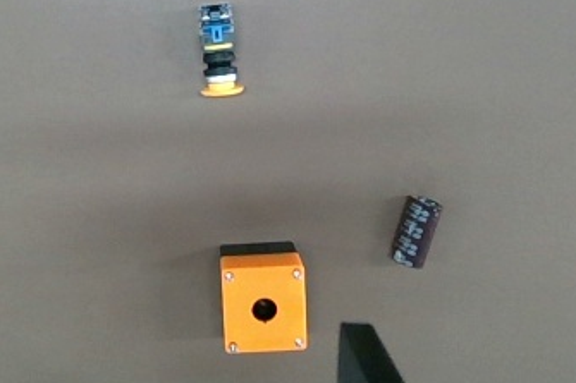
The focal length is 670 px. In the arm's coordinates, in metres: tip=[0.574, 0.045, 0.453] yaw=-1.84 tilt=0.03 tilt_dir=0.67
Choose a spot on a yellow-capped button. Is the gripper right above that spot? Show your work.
Yellow-capped button: at (220, 52)
Going straight down, the gripper lands at: (189, 113)
Offset right in the picture: about 0.029 m
Offset up in the picture: about 0.057 m
Picture right, in the arm's axes = (cos(yaw), sin(yaw)) = (cos(-1.84), sin(-1.84)) = (-0.266, -0.964)
Picture up, in the arm's axes = (-sin(yaw), cos(yaw)) = (0.964, -0.266)
Move = offset right * picture right + offset up * picture up = 0.029 * (-0.266, -0.964) + 0.057 * (0.964, -0.266) = (0.047, -0.043) m
Goal = tip + move = (0.574, 0.045) + (0.047, -0.043) = (0.621, 0.002) m
Distance to move = sqrt(0.047^2 + (-0.043)^2) = 0.064 m
Lined up (within 0.02 m)? 0.064 >= 0.02, so no
